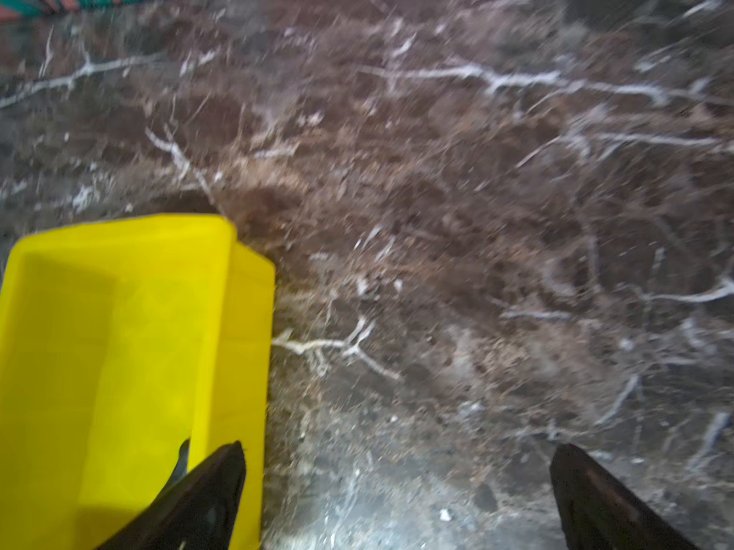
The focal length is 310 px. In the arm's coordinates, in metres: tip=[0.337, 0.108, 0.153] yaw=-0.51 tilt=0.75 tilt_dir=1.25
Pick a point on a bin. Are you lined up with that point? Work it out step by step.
Bin: at (125, 365)
Going straight down, the gripper lands at: (424, 408)
Offset right in the picture ≈ -0.256 m
Offset up in the picture ≈ 0.032 m
Picture right, in the arm's axes = (cos(yaw), sin(yaw)) = (cos(-0.51), sin(-0.51)) = (0.873, -0.488)
Picture up, in the arm's axes = (-sin(yaw), cos(yaw)) = (0.488, 0.873)
Move = offset right * picture right + offset up * picture up = -0.256 * (0.873, -0.488) + 0.032 * (0.488, 0.873) = (-0.208, 0.153) m
New position = tip + move = (0.337, 0.108) + (-0.208, 0.153) = (0.129, 0.261) m
Distance to move = sqrt((-0.208)^2 + 0.153^2) = 0.258 m
Lined up (within 0.02 m)? 0.258 >= 0.02, so no
